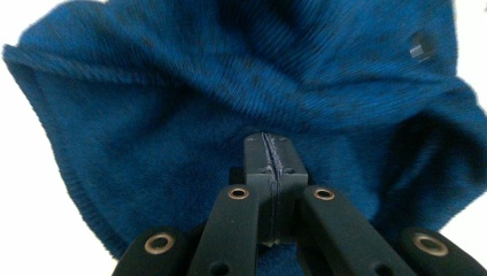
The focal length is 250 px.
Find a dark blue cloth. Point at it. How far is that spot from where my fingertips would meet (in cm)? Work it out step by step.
Where the fingertips would meet: at (264, 154), depth ≈ 11.4 cm
Dark blue cloth: at (154, 78), depth ≈ 11.7 cm
Forward = object depth - fingertip depth = 11.7 - 11.4 = 0.3 cm
Right of the fingertips ≈ -5.1 cm
Down from the fingertips ≈ -3.5 cm
Total distance = sqrt(forward^2 + right^2 + down^2) = sqrt(0.3^2 + (-5.1)^2 + (-3.5)^2) = 6.2 cm
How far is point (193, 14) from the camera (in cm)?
10.8
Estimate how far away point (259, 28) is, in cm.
10.9
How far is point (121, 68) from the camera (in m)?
0.11
